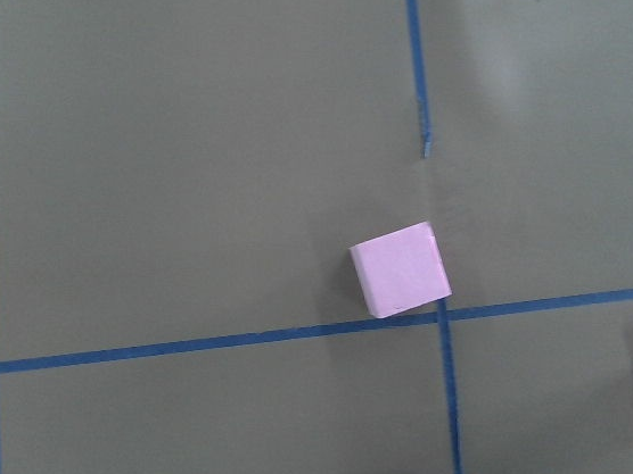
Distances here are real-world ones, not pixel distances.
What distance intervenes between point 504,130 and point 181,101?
0.30 meters

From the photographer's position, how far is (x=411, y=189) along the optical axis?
480 mm

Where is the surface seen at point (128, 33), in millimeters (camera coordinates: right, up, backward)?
(-172, 186, -485)

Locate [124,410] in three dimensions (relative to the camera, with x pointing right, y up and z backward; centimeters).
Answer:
(-16.6, -15.1, -45.8)

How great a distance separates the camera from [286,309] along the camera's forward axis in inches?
18.47

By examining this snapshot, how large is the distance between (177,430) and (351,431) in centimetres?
15.1

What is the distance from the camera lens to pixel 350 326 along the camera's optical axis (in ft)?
1.54

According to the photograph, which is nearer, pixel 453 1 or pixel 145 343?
pixel 145 343

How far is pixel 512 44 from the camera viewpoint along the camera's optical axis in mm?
493

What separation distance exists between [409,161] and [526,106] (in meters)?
0.12

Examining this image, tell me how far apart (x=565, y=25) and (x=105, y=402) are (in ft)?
1.77

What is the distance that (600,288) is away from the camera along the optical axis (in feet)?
1.56

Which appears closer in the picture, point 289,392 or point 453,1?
point 289,392

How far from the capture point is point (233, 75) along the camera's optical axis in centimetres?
48.4

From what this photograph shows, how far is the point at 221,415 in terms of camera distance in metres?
0.46

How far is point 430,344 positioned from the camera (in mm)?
469

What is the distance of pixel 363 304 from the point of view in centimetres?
47.1

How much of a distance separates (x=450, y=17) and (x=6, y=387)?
1.698 feet

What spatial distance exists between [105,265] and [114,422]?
13.7cm

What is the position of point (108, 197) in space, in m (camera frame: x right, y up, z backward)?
(-0.185, 0.035, -0.473)
